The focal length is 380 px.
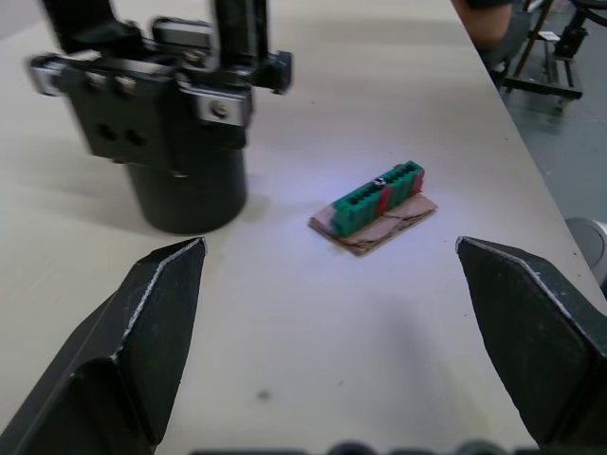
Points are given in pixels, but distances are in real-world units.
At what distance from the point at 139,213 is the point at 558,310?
0.491 feet

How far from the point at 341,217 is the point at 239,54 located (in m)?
0.069

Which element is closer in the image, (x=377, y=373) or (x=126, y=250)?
(x=377, y=373)

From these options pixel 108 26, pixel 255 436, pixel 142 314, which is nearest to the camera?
pixel 142 314

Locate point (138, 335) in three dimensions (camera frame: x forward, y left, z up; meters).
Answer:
(0.064, 0.028, -0.019)

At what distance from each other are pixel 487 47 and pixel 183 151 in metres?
0.825

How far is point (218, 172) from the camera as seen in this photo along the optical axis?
13.8cm

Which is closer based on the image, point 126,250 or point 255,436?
point 255,436

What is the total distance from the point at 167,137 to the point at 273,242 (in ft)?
0.183

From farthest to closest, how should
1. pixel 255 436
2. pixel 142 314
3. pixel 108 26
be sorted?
pixel 108 26
pixel 255 436
pixel 142 314

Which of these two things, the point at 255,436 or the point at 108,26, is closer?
the point at 255,436

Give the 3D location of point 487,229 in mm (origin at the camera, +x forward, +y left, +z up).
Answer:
(153, -76, -2)

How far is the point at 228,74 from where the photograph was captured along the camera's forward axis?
0.108 m

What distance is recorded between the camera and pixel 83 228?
0.491ft

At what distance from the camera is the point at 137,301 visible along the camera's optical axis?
0.220ft

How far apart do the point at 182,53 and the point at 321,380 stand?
0.119 meters

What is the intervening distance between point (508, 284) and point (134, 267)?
0.079m

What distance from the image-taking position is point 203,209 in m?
0.146

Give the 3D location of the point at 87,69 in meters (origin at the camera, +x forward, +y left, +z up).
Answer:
(0.109, 0.064, 0.046)

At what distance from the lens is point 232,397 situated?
0.101 m

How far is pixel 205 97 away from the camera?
0.361 ft

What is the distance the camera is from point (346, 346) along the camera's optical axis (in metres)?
0.113

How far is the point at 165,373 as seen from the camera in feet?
0.239
